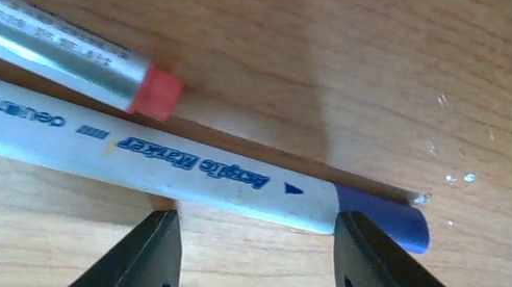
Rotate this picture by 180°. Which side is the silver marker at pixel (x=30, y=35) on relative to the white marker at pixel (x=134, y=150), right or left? Right.
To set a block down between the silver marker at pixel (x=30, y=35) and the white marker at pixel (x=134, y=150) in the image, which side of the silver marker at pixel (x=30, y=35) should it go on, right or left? Right.
